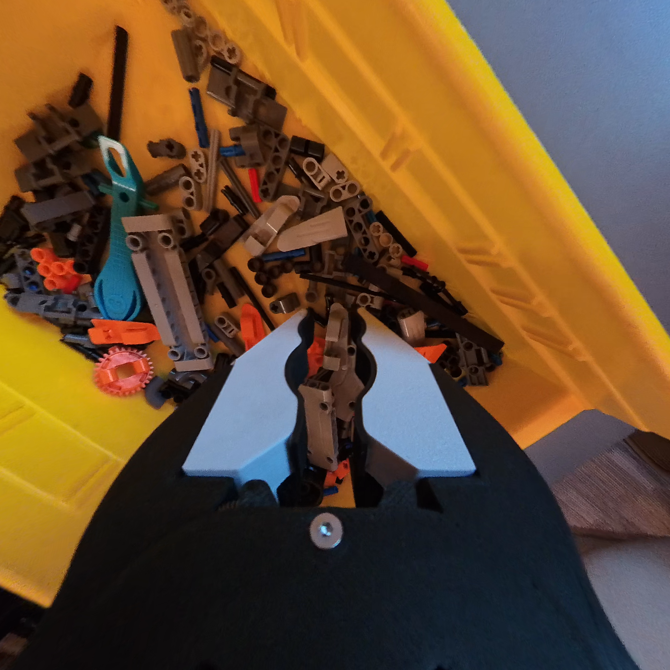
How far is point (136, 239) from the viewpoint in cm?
14.1

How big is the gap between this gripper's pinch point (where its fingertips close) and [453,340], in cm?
8.1

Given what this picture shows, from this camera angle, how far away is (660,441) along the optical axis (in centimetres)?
32.2

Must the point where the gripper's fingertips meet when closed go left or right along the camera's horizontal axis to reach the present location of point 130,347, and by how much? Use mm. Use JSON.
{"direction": "left", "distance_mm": 126}

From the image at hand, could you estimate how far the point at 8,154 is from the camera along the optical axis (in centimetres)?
13.4

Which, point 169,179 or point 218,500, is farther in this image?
point 169,179

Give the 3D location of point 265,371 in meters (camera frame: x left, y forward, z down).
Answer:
(0.023, 0.092, 0.012)

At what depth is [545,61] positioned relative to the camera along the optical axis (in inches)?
5.28

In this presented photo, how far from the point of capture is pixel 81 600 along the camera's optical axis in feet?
0.15

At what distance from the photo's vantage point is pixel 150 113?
139mm

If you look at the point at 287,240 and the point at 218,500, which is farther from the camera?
the point at 287,240

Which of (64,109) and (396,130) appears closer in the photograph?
(396,130)

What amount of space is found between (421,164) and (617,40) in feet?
0.46

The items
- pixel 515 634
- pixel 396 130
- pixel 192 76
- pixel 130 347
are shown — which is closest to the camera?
pixel 515 634

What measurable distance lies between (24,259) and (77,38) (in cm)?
10.9

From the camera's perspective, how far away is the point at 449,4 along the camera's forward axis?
0.13 meters

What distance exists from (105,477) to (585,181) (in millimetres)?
293

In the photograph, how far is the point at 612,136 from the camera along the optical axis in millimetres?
144

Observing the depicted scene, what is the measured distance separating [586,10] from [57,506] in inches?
12.75

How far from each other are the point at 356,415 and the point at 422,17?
8.6cm

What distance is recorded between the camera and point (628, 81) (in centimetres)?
13.6

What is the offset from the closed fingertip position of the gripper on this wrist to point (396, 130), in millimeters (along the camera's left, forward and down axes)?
(-18, -72, -44)

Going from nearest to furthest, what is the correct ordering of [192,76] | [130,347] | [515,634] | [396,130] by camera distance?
[515,634]
[396,130]
[192,76]
[130,347]

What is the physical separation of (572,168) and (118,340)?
270 millimetres

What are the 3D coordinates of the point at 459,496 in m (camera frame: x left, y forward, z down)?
(-0.026, 0.059, 0.034)

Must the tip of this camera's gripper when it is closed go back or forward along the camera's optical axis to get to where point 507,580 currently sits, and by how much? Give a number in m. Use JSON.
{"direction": "back", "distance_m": 0.109}

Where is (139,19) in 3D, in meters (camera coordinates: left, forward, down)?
(0.089, 0.127, -0.143)
